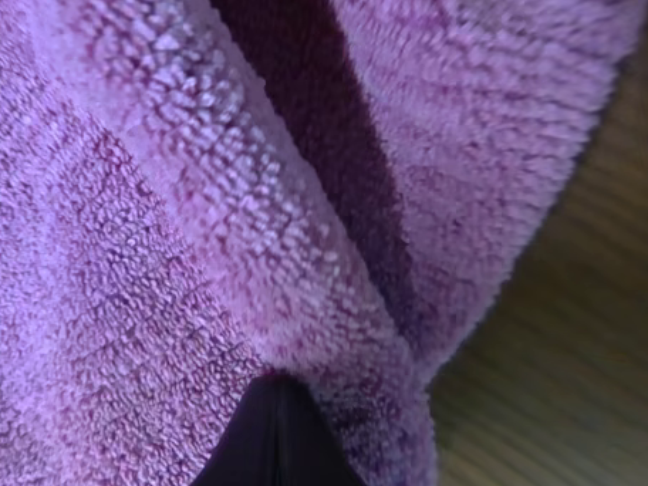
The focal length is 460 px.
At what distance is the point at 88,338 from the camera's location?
3.95 inches

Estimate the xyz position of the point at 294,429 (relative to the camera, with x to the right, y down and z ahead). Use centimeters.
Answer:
(-0.5, 2.9, 7.1)

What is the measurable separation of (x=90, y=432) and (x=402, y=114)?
0.326 feet

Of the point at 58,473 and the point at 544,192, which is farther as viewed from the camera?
the point at 58,473

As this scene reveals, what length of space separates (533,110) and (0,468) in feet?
0.469

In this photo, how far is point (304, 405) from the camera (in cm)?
8.0

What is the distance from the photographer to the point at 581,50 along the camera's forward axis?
0.074 meters

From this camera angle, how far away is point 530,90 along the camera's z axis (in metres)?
0.076

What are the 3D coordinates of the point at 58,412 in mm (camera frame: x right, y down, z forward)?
(-64, 41, 105)

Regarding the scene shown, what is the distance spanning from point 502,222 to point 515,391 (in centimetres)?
3.9

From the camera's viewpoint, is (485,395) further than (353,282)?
Yes

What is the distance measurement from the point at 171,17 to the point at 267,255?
4.1 centimetres

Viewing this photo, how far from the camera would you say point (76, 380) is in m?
0.103

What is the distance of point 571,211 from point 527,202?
0.015 meters

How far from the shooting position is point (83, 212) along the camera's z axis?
0.095 m

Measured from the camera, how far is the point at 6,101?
3.69 inches

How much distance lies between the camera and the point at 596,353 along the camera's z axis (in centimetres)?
9.8

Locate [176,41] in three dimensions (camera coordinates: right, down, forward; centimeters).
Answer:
(-2.3, -3.2, 7.0)

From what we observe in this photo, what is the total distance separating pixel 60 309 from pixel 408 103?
88 millimetres

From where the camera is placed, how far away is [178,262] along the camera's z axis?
0.094 m

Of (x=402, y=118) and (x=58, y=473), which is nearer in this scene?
(x=402, y=118)
